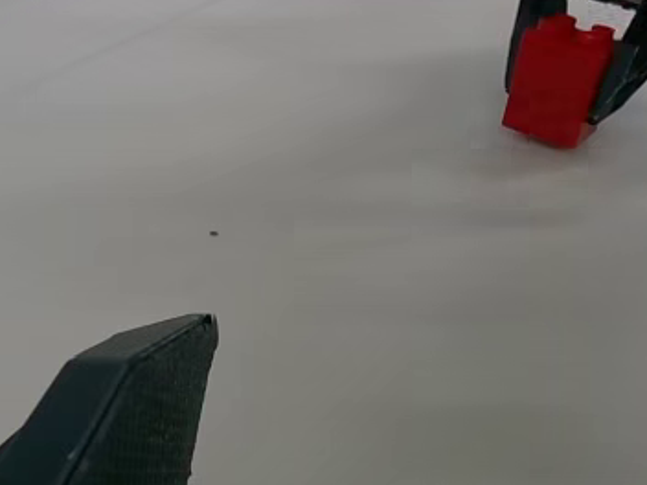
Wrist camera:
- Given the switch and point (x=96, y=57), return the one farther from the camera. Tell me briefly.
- No switch in view, so I can't say.
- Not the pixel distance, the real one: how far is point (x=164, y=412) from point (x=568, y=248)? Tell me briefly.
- Taking depth into account, point (x=164, y=412) and point (x=568, y=248) are 179 millimeters apart.
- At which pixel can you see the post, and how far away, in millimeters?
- I'd need a view that shows the post, and this one doesn't.
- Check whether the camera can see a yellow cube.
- no
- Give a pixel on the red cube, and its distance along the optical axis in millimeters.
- (x=559, y=79), 283 millimeters
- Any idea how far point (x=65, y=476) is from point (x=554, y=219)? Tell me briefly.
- The real-world distance between point (x=65, y=476) and point (x=554, y=219) is approximately 210 millimeters.
